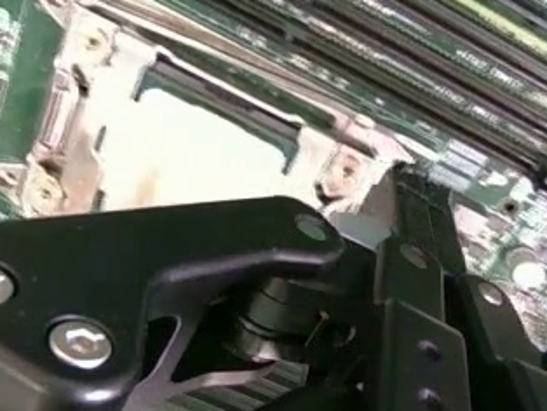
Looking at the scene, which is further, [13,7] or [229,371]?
[13,7]

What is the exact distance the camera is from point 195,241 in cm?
9.8

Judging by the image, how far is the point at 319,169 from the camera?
17.9cm

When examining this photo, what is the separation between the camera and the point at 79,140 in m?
0.186

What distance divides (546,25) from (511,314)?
7.6 centimetres

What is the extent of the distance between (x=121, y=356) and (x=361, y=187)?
0.378 ft

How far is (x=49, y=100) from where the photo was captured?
0.183 meters

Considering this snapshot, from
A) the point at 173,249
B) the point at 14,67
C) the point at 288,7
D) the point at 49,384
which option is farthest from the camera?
the point at 14,67

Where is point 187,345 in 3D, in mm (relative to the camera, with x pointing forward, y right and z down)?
(105, -13, 21)

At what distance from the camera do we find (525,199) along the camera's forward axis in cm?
17.9

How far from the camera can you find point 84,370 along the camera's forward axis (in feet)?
0.232

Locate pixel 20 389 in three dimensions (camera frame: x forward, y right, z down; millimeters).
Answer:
(69, -24, 18)

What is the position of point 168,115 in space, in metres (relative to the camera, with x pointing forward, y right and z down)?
(0.177, -0.026, -0.022)

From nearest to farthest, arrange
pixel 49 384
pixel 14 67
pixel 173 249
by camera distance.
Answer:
pixel 49 384 < pixel 173 249 < pixel 14 67

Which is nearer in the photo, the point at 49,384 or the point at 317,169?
the point at 49,384

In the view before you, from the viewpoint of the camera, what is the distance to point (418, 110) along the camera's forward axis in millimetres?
171

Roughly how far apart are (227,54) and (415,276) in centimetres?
8.5

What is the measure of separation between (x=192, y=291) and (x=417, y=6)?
9.7cm

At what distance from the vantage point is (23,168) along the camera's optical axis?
200 millimetres

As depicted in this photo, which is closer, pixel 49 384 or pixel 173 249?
pixel 49 384

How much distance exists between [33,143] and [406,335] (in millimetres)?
134

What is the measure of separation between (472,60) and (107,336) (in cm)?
11.9

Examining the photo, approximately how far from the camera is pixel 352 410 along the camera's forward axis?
83 mm
